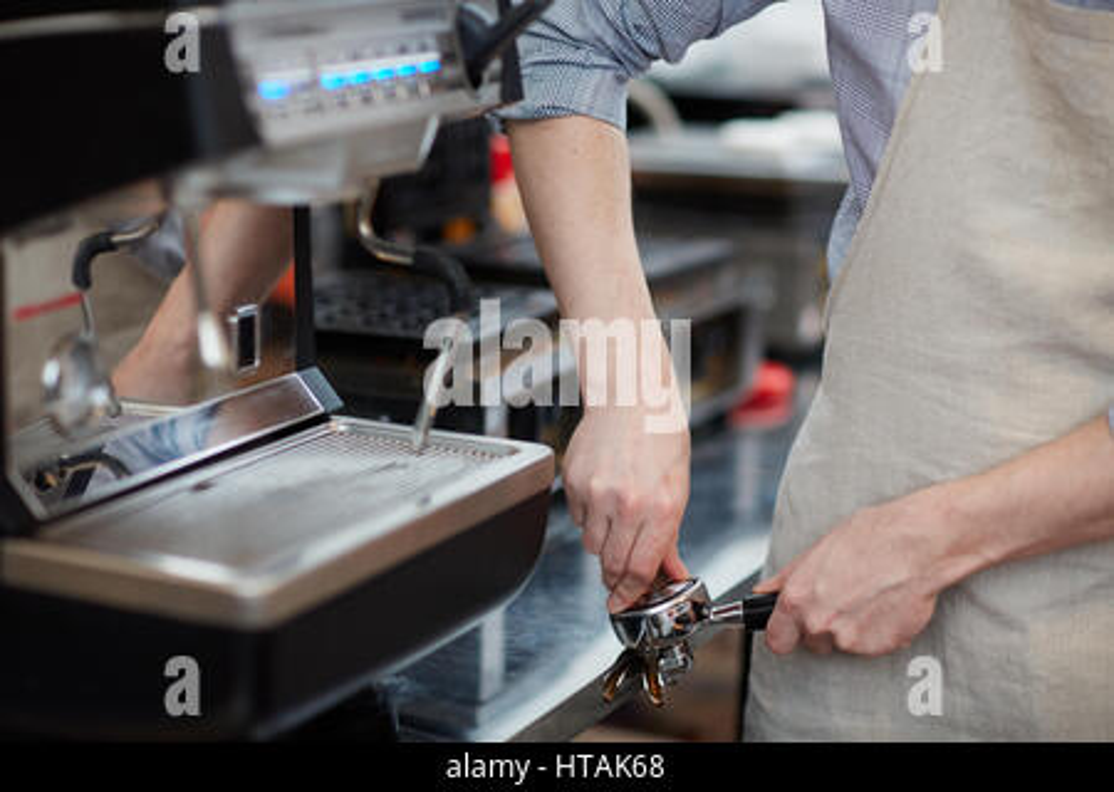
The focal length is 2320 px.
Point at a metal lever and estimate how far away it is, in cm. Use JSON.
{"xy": [456, 305], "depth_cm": 168.5}
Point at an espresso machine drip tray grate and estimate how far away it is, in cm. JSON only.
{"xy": [280, 501], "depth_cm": 141.2}
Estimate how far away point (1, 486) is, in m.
1.35
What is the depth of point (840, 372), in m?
1.69
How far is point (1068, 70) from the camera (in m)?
1.57
